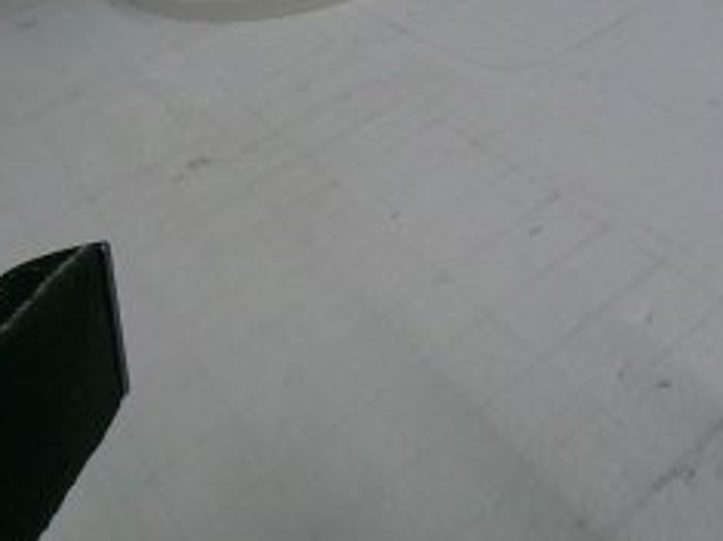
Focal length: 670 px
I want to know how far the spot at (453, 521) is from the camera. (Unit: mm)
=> Close to 144 millimetres.
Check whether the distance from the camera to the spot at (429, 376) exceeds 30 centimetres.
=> No
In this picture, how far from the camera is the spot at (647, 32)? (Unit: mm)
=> Maybe 255 millimetres.
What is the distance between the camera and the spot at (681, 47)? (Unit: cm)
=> Looks like 24.5 centimetres.
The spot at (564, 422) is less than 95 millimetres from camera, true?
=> No
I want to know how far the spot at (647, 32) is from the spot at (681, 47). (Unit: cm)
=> Roughly 1.6 centimetres.
